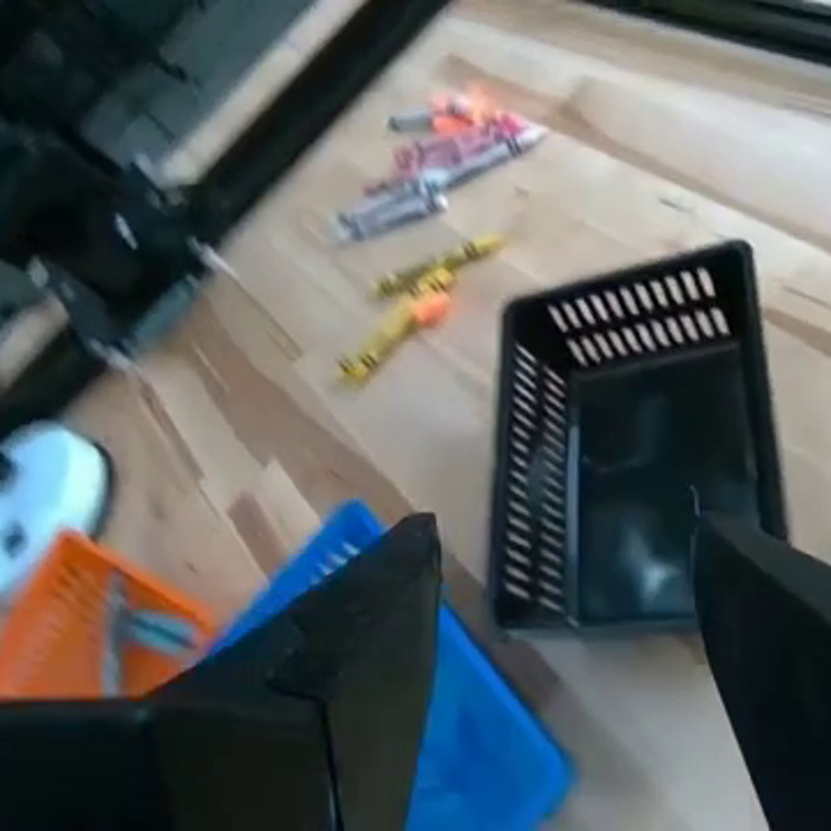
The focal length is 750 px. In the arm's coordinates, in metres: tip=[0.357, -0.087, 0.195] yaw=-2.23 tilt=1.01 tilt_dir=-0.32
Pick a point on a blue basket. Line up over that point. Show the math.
Blue basket: pixel (495, 776)
Spot straight below the gripper: (810, 741)
Error right in the image ≈ -0.124 m
Error up in the image ≈ -0.005 m
Image right, in the arm's axes = (cos(yaw), sin(yaw)) = (cos(-2.23), sin(-2.23)) = (-0.612, -0.790)
Image up, in the arm's axes = (-sin(yaw), cos(yaw)) = (0.790, -0.612)
Move = error right × image right + error up × image up = -0.124 × (-0.612, -0.790) + (-0.005) × (0.790, -0.612) = (0.072, 0.101) m
Goal = tip + move = (0.357, -0.087) + (0.072, 0.101) = (0.429, 0.014) m
Length of the move = √(0.072² + 0.101²) = 0.124 m
Lined up to begin with (within 0.02 m)? 0.124 ≥ 0.02, so no
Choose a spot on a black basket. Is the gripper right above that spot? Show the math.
Black basket: pixel (638, 448)
Spot straight below the gripper: (810, 741)
Error right in the image ≈ -0.049 m
Error up in the image ≈ 0.127 m
Image right, in the arm's axes = (cos(yaw), sin(yaw)) = (cos(-2.23), sin(-2.23)) = (-0.612, -0.790)
Image up, in the arm's axes = (-sin(yaw), cos(yaw)) = (0.790, -0.612)
Move = error right × image right + error up × image up = -0.049 × (-0.612, -0.790) + 0.127 × (0.790, -0.612) = (0.130, -0.039) m
Goal = tip + move = (0.357, -0.087) + (0.130, -0.039) = (0.487, -0.126) m
Length of the move = √(0.130² + (-0.039)²) = 0.136 m
Lined up (within 0.02 m)? 0.136 ≥ 0.02, so no
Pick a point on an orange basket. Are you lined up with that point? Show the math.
Orange basket: pixel (42, 661)
Spot straight below the gripper: (810, 741)
Error right in the image ≈ -0.396 m
Error up in the image ≈ 0.064 m
Image right, in the arm's axes = (cos(yaw), sin(yaw)) = (cos(-2.23), sin(-2.23)) = (-0.612, -0.790)
Image up, in the arm's axes = (-sin(yaw), cos(yaw)) = (0.790, -0.612)
Move = error right × image right + error up × image up = -0.396 × (-0.612, -0.790) + 0.064 × (0.790, -0.612) = (0.293, 0.274) m
Goal = tip + move = (0.357, -0.087) + (0.293, 0.274) = (0.650, 0.187) m
Length of the move = √(0.293² + 0.274²) = 0.401 m
Lined up (within 0.02 m)? 0.401 ≥ 0.02, so no
